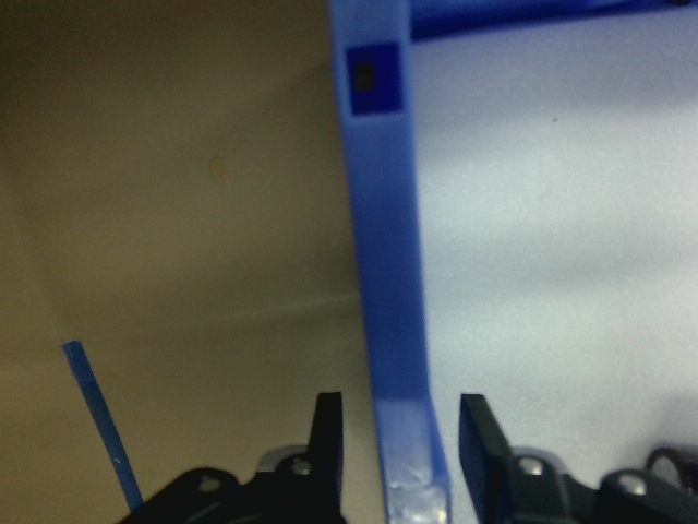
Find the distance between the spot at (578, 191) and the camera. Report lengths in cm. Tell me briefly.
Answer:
21.4 cm.
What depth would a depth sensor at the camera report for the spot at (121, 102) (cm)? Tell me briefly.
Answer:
Depth: 21.1 cm.
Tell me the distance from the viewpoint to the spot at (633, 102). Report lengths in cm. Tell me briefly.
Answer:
Roughly 20.7 cm.
